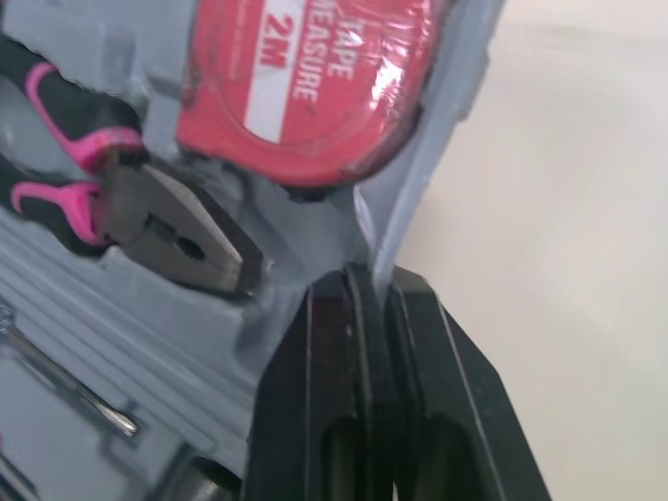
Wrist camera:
> please estimate depth for the spot at pixel column 297, row 244
110 mm
> Is it more than 30 mm from the camera to the spot at pixel column 351, row 47?
yes
> So is the spot at pixel column 162, row 289 further from the camera than 300 mm, would you say?
no
> Guess how far the spot at pixel column 74, row 70 is from the lens.
120 mm
> Find the depth of the spot at pixel column 179, row 413.
112 mm
